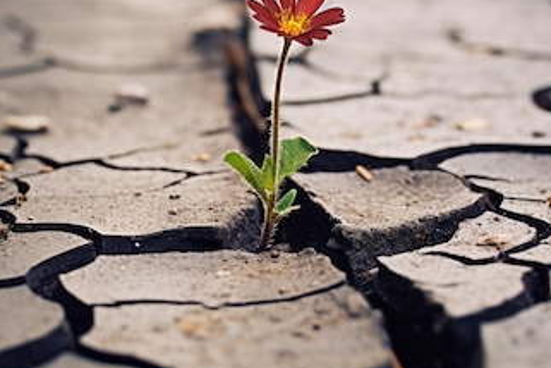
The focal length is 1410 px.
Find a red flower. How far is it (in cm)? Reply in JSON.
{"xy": [296, 11], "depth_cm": 47.5}
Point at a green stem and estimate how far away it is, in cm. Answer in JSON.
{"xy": [275, 148], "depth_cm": 48.2}
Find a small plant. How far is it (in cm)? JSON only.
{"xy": [284, 150], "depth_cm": 48.7}
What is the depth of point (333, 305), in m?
0.446
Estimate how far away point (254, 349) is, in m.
0.422
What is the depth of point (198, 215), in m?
0.503
